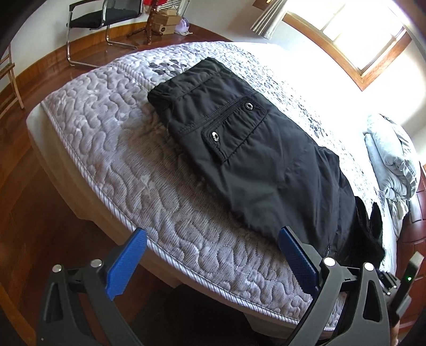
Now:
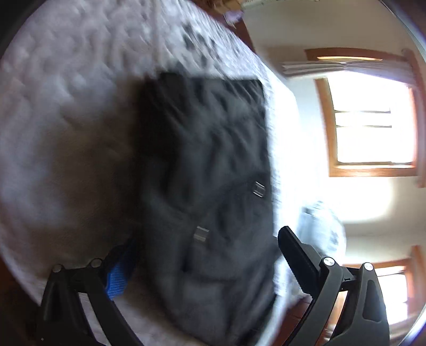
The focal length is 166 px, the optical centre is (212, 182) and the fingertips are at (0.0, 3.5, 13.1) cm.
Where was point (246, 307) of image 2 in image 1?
[321, 203]
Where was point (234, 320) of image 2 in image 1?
[314, 223]
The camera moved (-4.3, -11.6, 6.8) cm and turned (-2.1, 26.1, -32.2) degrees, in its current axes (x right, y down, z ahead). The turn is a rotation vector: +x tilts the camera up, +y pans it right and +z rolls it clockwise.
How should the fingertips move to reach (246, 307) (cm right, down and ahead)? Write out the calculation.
Same point in image 1: (321, 203)
Lens distortion: too large to triangulate
Depth ~ 21.1 cm
Right of the camera ~ 5.7 cm
Down from the camera ~ 20.6 cm
From the fingertips = (right, down, depth) - fingertips = (5.7, 20.6, 21.1) - (0.0, 3.5, 13.1) = (5.7, 17.1, 8.0) cm
Would the fingertips close on that exact spot? no
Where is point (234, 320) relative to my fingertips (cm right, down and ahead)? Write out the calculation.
Same point in image 1: (314, 223)
Lens distortion: too large to triangulate
Depth ~ 18.7 cm
Right of the camera ~ 3.5 cm
Down from the camera ~ 21.2 cm
From the fingertips = (right, down, depth) - fingertips = (3.5, 21.2, 18.7) - (0.0, 3.5, 13.1) = (3.5, 17.7, 5.6) cm
Would the fingertips close on that exact spot? no
